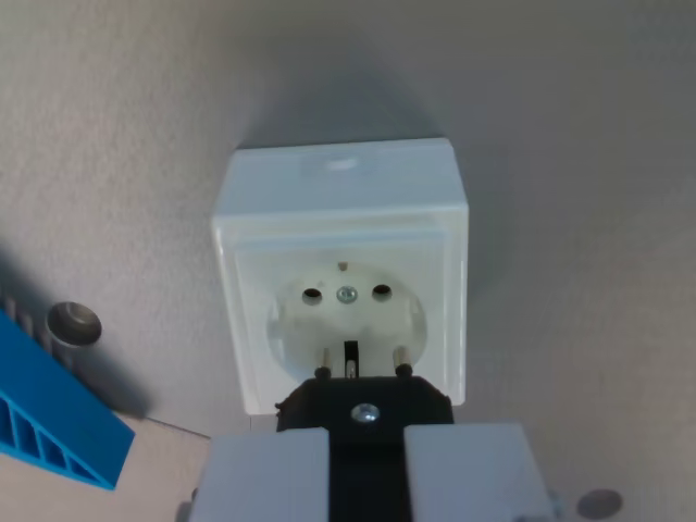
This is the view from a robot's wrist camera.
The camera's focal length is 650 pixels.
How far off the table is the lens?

Roughly 18.5 centimetres.

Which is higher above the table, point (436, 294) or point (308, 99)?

Point (436, 294).

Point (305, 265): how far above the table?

Roughly 5.0 centimetres.

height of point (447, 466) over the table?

Roughly 11.4 centimetres.

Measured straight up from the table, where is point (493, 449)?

Roughly 11.1 centimetres.

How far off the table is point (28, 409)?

Roughly 2.9 centimetres.

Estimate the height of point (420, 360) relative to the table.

Roughly 5.1 centimetres.

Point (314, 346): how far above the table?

Roughly 3.9 centimetres.

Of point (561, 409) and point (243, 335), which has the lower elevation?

Point (561, 409).

